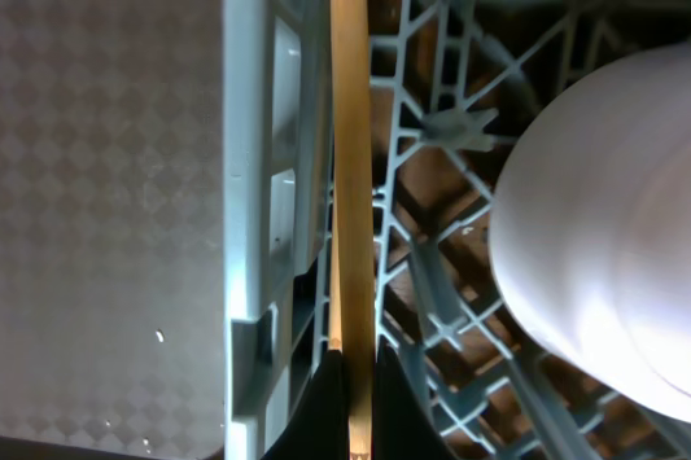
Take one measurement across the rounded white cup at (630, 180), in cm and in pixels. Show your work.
Actual size ≈ 10.4 cm
Opposite edges: (630, 56), (630, 398)
Size in pixels = 398 - 56 = 342 px
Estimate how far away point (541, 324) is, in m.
0.13
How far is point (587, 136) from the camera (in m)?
0.11
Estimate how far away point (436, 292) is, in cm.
13.2
